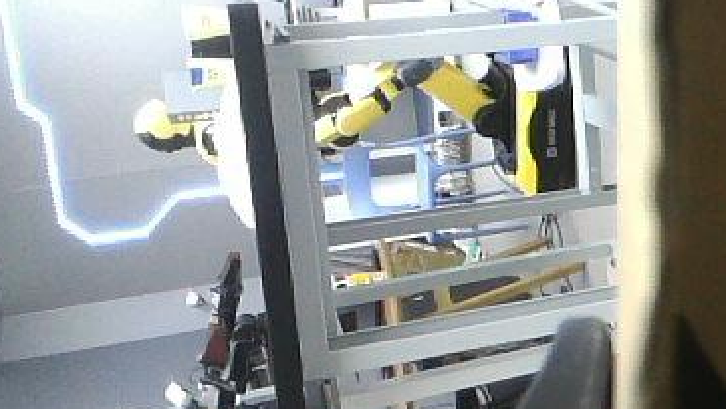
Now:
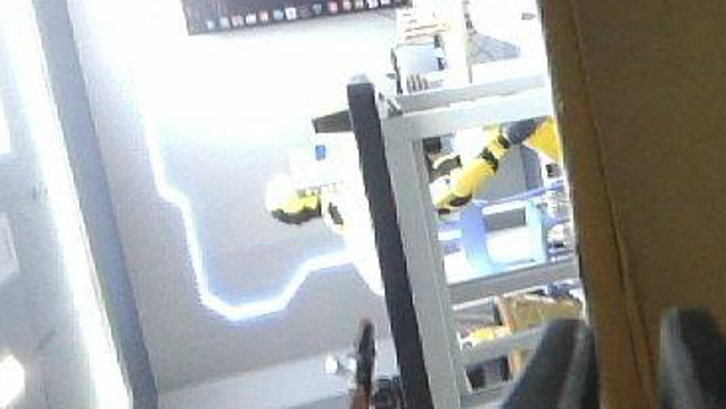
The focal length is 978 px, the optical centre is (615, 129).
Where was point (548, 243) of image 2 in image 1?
[435, 191]
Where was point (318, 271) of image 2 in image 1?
[187, 201]
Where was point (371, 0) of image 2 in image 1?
out of view
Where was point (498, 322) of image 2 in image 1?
[377, 267]
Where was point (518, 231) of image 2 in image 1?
[405, 177]
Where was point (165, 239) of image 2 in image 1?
[20, 157]
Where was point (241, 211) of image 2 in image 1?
[106, 133]
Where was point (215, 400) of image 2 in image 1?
[65, 325]
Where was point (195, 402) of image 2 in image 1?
[43, 325]
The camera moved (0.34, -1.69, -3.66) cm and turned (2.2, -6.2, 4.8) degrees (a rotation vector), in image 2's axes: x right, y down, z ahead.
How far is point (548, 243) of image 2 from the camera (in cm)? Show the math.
In image 1: (435, 191)
Lens distortion: small
With the camera's turn undone = (435, 191) rotated by (-2.2, 6.2, -4.8) degrees = (549, 238)
Parallax in y = 238 - 243 = -5 px, too small to triangulate
Depth by eye ≈ 388.1 cm
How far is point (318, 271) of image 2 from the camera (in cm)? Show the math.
In image 1: (187, 201)
Lens distortion: small
With the camera's turn undone = (187, 201) rotated by (-2.2, 6.2, -4.8) degrees = (315, 265)
Parallax in y = 265 - 271 = -6 px, too small to triangulate
Depth by eye ≈ 492.2 cm
